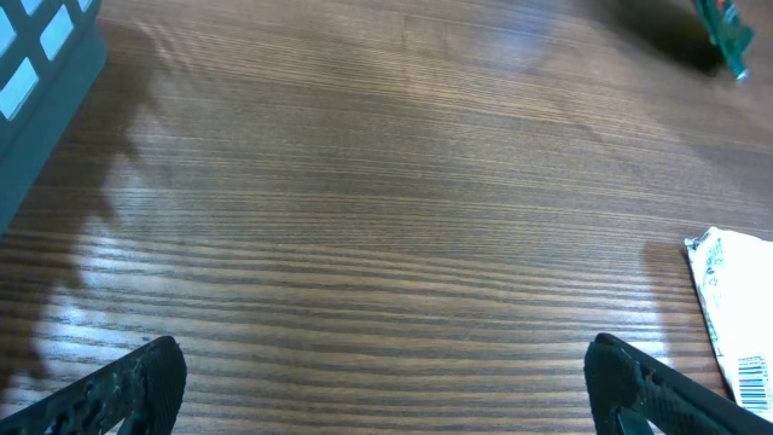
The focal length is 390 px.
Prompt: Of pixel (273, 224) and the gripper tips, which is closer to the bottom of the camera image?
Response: the gripper tips

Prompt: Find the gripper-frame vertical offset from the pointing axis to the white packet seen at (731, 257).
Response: down: 57 millimetres

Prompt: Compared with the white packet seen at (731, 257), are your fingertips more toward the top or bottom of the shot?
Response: bottom

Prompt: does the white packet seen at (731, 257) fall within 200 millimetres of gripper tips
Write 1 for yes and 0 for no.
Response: 0

